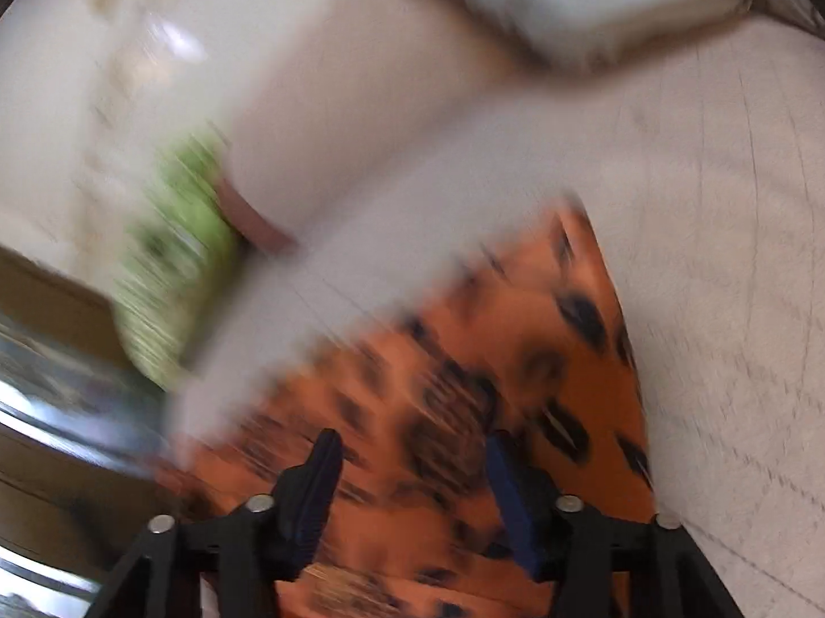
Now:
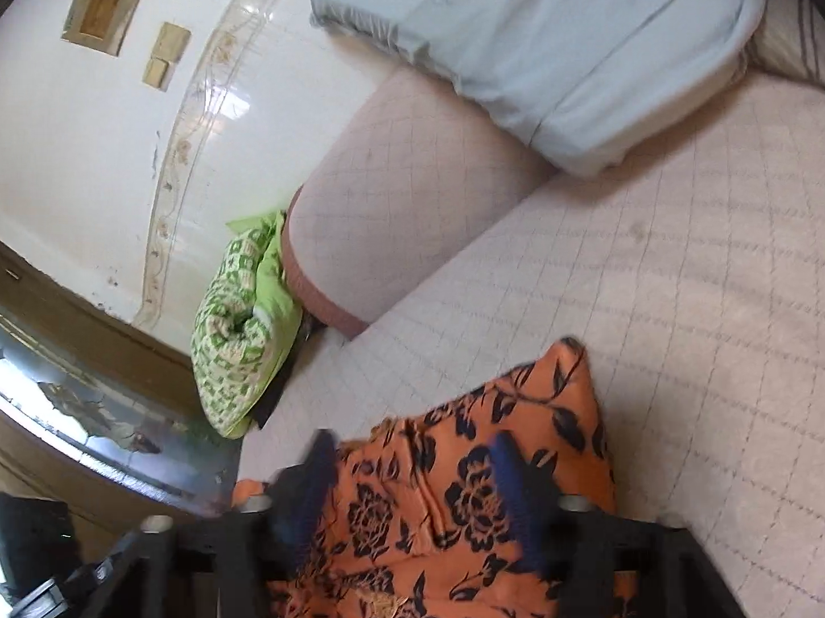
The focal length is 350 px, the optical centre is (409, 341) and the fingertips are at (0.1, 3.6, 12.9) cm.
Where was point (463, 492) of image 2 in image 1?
[429, 429]
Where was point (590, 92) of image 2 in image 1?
out of view
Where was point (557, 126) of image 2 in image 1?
out of view
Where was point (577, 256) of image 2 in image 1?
[568, 145]
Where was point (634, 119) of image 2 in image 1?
[639, 2]
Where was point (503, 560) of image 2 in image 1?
[483, 530]
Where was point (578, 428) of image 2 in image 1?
[597, 321]
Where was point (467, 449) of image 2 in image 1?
[432, 367]
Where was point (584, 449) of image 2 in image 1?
[606, 352]
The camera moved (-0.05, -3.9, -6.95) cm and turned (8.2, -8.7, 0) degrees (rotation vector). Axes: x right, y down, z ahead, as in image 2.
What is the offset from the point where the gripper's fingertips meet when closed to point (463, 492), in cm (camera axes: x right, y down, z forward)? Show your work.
In image 1: (429, 429)
Lens distortion: too large to triangulate
Depth ≈ 23.5 cm
Right of the camera ≈ 3.9 cm
Down from the camera ≈ 11.0 cm
From the fingertips = (right, down, depth) − fingertips = (3.9, 11.0, 23.5) − (0.1, 3.6, 12.9) = (3.8, 7.4, 10.6) cm
Would the fingertips close on that exact spot? no
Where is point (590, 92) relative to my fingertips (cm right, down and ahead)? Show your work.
In image 1: out of view, so can't triangulate
Depth ≈ 17.9 cm
Right of the camera ≈ 13.1 cm
Down from the camera ≈ -18.0 cm
From the fingertips = (right, down, depth) − fingertips = (13.1, -18.0, 17.9) − (0.1, 3.6, 12.9) = (13.0, -21.6, 5.0) cm
Would the fingertips close on that exact spot? no
